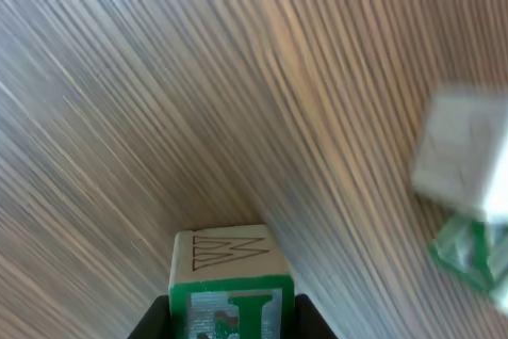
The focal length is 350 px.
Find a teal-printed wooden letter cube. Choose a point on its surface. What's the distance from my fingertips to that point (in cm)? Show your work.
Where the fingertips would meet: at (230, 315), depth ≈ 9.5 cm
Teal-printed wooden letter cube: at (231, 287), depth ≈ 7.8 cm
Forward = object depth − fingertip depth = 7.8 − 9.5 = -1.7 cm
Right of the fingertips ≈ 0.0 cm
Down from the fingertips ≈ -1.3 cm
Straight-line distance = √(forward² + right² + down²) = √((-1.7)² + 0.0² + (-1.3)²) = 2.1 cm
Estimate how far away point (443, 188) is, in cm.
9.6
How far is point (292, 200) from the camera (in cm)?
10.9
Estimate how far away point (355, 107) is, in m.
0.101
